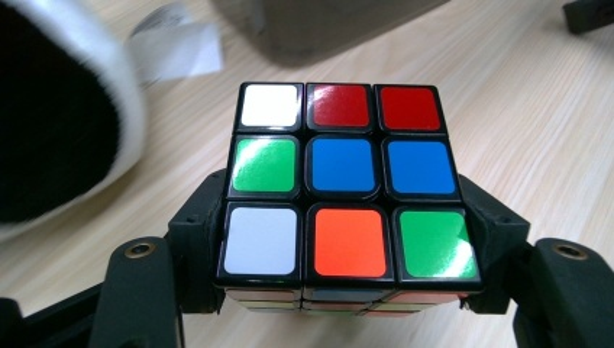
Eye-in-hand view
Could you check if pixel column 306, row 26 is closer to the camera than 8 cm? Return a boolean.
false

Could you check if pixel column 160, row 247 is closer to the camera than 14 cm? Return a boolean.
true

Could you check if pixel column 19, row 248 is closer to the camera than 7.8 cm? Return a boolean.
false

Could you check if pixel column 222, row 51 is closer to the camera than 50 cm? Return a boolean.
true

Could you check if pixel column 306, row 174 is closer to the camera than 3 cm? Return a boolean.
false

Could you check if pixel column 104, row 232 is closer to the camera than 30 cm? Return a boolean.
true

